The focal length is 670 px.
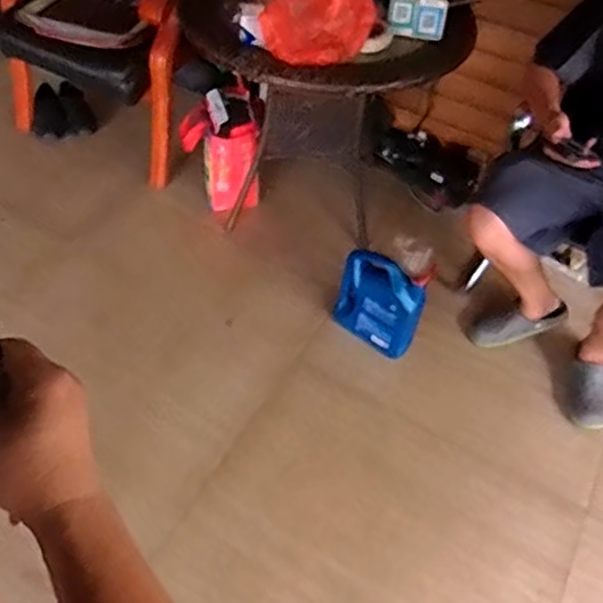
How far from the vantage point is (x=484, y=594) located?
155.3cm

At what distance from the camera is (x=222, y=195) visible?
2208 millimetres

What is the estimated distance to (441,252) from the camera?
218.7 centimetres

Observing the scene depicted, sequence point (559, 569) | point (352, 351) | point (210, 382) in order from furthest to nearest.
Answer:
point (352, 351)
point (210, 382)
point (559, 569)

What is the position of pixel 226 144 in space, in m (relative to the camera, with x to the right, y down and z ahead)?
(-0.240, -0.503, 2.099)

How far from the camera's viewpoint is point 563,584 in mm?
1601

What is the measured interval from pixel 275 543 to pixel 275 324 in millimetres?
638

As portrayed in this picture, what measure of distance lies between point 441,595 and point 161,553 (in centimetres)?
64.2

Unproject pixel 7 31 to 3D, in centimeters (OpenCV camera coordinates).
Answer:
(-88.7, -81.4, 194.5)

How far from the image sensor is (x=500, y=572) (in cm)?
159.0

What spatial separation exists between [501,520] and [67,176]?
5.737 feet

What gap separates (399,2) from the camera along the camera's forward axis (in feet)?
5.644

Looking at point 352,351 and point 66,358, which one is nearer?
point 66,358

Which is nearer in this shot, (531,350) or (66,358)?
(66,358)

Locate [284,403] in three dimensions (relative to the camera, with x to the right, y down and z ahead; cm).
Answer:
(-4.5, 26.9, 180.1)

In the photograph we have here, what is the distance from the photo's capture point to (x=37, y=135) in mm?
2440

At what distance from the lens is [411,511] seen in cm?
166.8

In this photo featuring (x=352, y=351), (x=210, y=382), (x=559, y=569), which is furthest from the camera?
(x=352, y=351)

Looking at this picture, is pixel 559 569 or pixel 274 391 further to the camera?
pixel 274 391

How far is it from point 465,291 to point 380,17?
0.864 meters

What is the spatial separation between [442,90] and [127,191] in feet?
3.801

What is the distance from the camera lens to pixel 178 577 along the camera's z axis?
156.3 centimetres

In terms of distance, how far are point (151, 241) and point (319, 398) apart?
73.9cm
